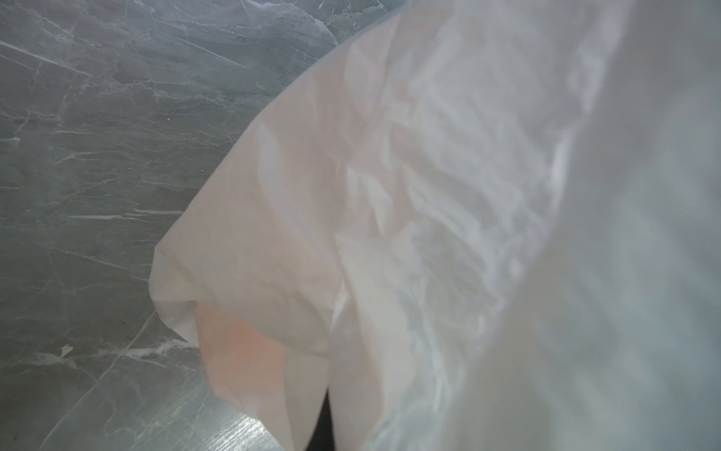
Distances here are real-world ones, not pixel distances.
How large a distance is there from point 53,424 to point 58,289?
8.6 cm

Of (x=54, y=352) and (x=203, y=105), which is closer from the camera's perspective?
(x=54, y=352)

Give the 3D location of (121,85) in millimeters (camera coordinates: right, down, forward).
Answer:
(-204, -112, 222)

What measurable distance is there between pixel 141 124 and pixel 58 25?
0.100 m

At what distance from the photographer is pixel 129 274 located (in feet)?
0.660

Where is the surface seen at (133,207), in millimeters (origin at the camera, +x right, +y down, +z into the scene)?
(-183, -11, 210)

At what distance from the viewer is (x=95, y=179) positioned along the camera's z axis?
204 millimetres

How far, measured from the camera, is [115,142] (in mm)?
213

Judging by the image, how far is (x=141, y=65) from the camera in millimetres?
230

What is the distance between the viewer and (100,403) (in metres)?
0.183

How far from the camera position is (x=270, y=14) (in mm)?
282

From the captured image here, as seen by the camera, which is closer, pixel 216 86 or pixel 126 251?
pixel 126 251

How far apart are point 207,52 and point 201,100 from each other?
5.0 centimetres

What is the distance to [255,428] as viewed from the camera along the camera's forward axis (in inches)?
8.34

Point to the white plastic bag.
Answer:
(429, 195)

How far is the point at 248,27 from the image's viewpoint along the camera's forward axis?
27.1 cm

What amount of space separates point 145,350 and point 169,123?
7.12 inches

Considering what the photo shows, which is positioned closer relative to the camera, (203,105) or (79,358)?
(79,358)
